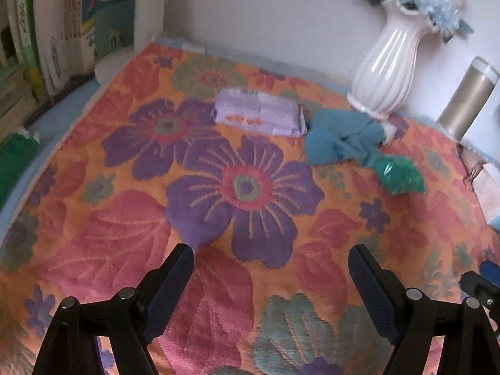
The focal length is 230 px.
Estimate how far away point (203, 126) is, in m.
0.199
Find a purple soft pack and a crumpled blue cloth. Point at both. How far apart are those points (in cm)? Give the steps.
Purple soft pack: pixel (258, 115), depth ≈ 19.8 cm
Crumpled blue cloth: pixel (342, 141), depth ≈ 20.5 cm
Difference in the image plane ≈ 8.1 cm
Depth difference = 20.5 − 19.8 = 0.7 cm
Straight-line distance = √(difference in the image plane² + depth difference²) = √(8.1² + 0.7²) = 8.1 cm
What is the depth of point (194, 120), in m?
0.203
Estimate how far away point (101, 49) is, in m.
0.244
